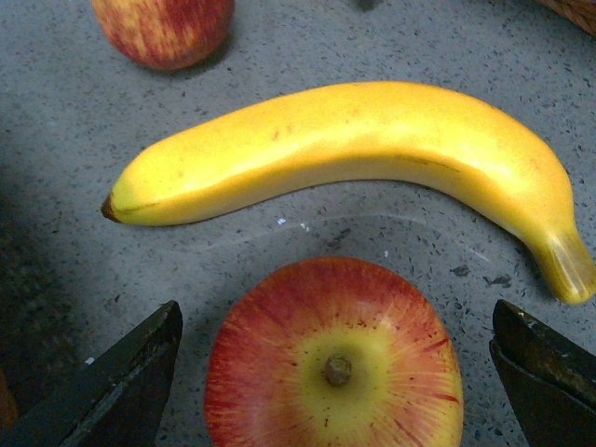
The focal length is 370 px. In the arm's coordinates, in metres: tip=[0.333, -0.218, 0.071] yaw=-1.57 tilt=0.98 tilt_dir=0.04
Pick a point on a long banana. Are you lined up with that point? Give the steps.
Long banana: at (354, 140)
Going straight down, the gripper lands at: (330, 307)
Error right in the picture ~ 0.012 m
Error up in the picture ~ 0.069 m
Picture right, in the arm's axes = (cos(yaw), sin(yaw)) = (cos(-1.57), sin(-1.57)) = (0.001, -1.000)
Picture up, in the arm's axes = (-sin(yaw), cos(yaw)) = (1.000, 0.001)
Move = error right * picture right + error up * picture up = 0.012 * (0.001, -1.000) + 0.069 * (1.000, 0.001) = (0.069, -0.012) m
Target = tip + move = (0.333, -0.218) + (0.069, -0.012) = (0.402, -0.230) m
Length of the move = sqrt(0.069**2 + (-0.012)**2) = 0.070 m
Lined up (within 0.02 m)? 0.070 >= 0.02, so no
